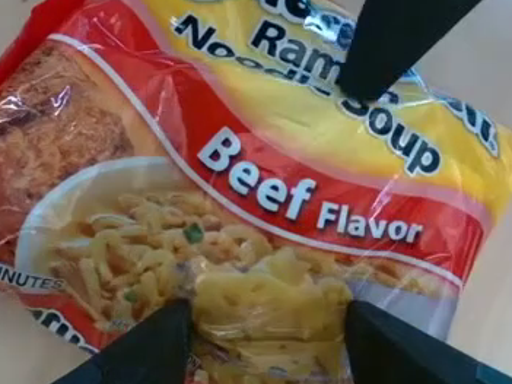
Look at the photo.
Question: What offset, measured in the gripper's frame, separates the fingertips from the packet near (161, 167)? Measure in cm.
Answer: About 2.4 cm left, 3.4 cm up and 0.9 cm forward.

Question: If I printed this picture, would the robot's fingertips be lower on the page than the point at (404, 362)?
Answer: No.

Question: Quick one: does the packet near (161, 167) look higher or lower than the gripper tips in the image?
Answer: The packet near (161, 167) is higher in the image.

